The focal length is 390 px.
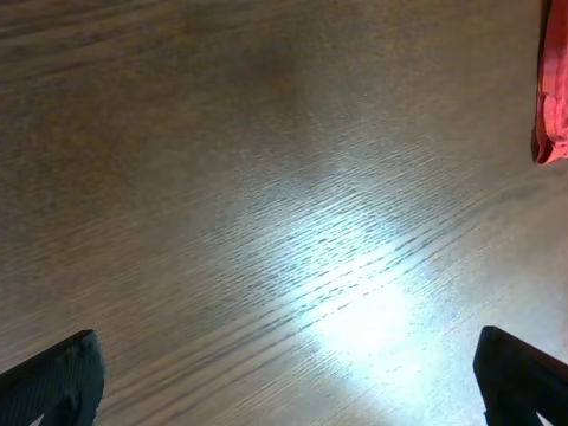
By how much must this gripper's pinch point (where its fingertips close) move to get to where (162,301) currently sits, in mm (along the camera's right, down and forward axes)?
(-58, 7, 85)

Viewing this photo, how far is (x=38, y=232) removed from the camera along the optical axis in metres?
0.15

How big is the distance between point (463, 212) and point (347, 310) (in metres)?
0.11

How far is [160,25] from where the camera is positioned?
15.6cm

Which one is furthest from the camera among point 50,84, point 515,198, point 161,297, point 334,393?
point 515,198

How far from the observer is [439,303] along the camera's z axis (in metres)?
0.28

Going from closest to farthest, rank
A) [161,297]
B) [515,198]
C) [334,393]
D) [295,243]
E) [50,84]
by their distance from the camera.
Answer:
[50,84]
[161,297]
[295,243]
[334,393]
[515,198]

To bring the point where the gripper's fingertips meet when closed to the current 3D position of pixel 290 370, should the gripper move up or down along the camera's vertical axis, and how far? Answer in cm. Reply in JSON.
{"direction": "down", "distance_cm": 5.9}

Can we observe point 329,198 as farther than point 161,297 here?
Yes

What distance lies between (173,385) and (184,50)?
0.519ft

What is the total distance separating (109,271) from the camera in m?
0.17

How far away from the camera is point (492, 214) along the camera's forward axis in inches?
11.23

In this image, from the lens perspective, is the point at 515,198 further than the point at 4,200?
Yes

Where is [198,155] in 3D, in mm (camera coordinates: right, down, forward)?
(-38, -26, 174)

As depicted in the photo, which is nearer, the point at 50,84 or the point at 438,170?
the point at 50,84

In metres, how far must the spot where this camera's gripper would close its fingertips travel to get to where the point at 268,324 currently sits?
0.12

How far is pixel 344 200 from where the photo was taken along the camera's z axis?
0.22 m

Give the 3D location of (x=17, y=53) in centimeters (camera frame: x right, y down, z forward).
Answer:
(-9.5, -5.6, 13.7)

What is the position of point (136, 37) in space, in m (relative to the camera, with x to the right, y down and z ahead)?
(-0.058, -0.070, 0.153)

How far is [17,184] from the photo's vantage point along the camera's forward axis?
0.476 ft

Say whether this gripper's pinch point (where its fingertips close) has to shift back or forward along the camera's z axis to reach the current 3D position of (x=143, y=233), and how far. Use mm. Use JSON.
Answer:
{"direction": "forward", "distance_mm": 75}

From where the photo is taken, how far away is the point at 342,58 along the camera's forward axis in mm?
198

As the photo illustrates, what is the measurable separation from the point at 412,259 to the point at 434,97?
10.5cm

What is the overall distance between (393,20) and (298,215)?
119 millimetres

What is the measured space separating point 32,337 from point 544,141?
0.35 m

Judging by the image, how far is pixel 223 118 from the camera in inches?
6.93

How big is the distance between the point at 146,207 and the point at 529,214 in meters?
0.30
